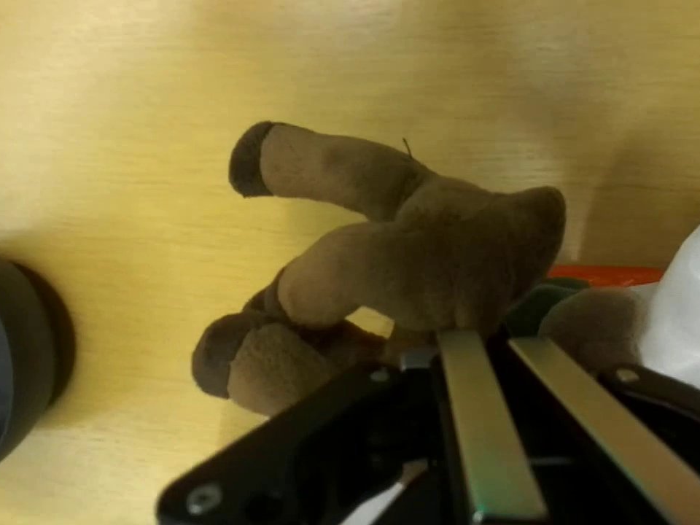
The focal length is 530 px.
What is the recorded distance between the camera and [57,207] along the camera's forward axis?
372mm

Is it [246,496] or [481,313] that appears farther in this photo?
[481,313]

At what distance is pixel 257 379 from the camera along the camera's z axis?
0.475 feet

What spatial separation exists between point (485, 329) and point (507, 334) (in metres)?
0.012

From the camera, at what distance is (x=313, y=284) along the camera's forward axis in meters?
0.145

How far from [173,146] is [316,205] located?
10.2 cm

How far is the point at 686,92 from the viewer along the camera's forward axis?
0.267m

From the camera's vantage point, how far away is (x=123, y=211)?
1.181 feet

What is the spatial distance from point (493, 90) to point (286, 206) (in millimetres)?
138

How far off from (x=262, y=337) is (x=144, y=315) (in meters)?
0.244

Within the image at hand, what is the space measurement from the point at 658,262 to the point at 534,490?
0.248 metres

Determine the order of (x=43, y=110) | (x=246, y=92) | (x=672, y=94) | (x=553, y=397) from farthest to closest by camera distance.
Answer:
(x=43, y=110) > (x=246, y=92) > (x=672, y=94) > (x=553, y=397)

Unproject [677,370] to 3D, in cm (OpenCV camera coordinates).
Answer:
(8.6, 2.9, 13.8)

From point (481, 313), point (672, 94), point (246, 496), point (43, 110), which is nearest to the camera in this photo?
point (246, 496)

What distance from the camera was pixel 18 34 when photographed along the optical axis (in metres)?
0.364

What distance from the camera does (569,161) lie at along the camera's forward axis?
0.936 ft

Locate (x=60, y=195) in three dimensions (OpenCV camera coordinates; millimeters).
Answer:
(-196, -45, 371)

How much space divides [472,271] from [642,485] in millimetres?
65

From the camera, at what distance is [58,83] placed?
1.184 ft

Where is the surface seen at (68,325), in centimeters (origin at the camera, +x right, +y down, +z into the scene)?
(-19.7, 4.4, 38.1)

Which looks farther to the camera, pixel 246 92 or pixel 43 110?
pixel 43 110

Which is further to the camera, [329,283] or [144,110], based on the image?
[144,110]

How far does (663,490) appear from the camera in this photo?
75 mm
